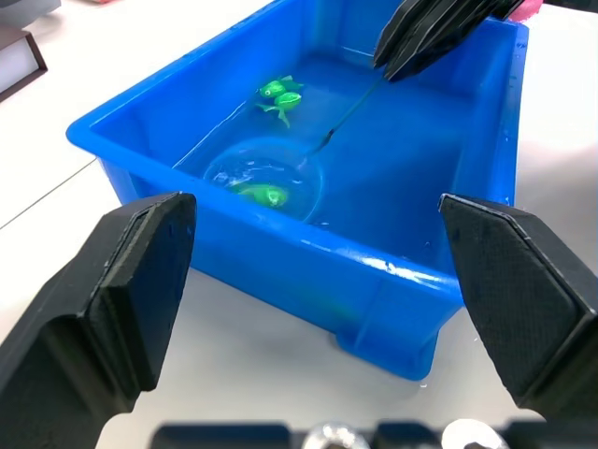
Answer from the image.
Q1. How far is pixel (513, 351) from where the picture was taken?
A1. Maybe 6.9 centimetres.

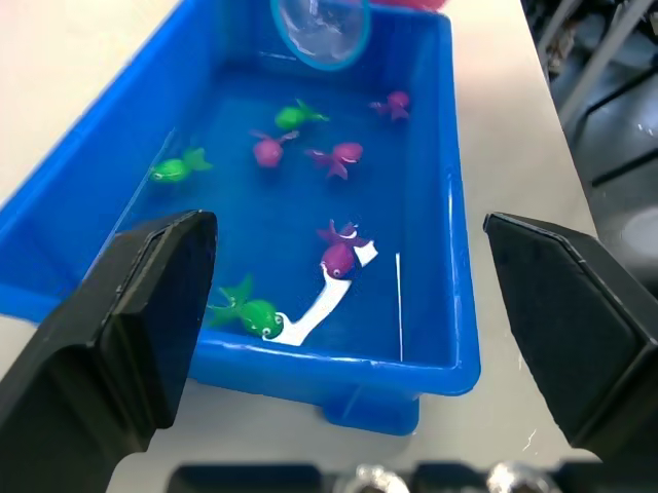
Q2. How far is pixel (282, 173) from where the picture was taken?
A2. Maybe 26.9 centimetres.

